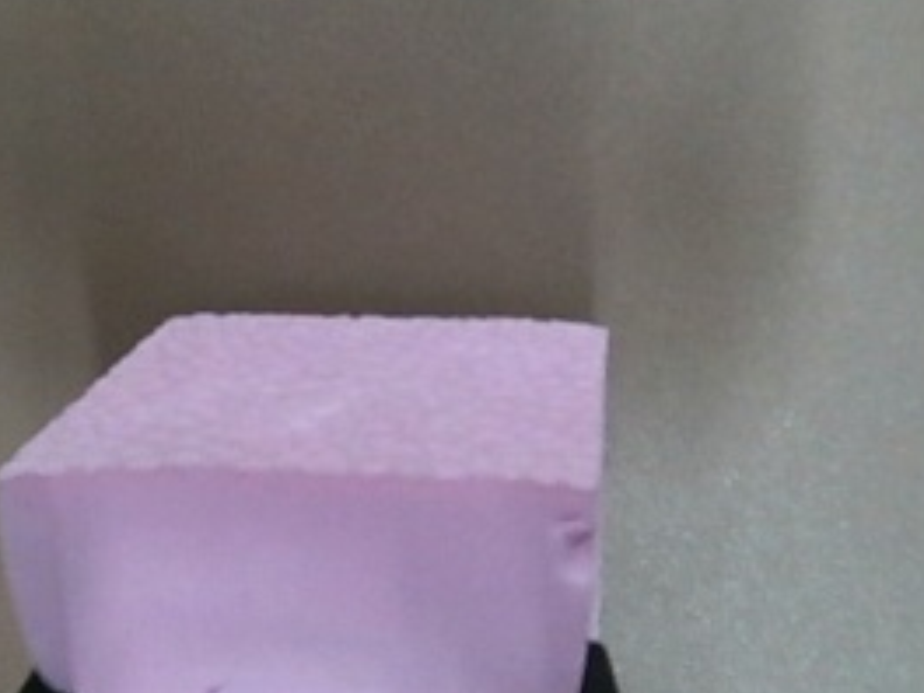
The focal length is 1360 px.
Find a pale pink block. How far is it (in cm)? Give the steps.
Pixel: (306, 540)
Endpoints: (48, 675), (576, 692)
Size in pixels = √((576 − 48)² + (692 − 675)²) = 528 px
Actual size ≈ 5.1 cm
Distance from the camera = focal length × actual size ÷ size in pixels = 1360 × 5.1 ÷ 528 = 13.1 cm
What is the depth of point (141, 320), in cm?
19.8
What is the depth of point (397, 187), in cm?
19.1
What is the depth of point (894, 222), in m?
0.18
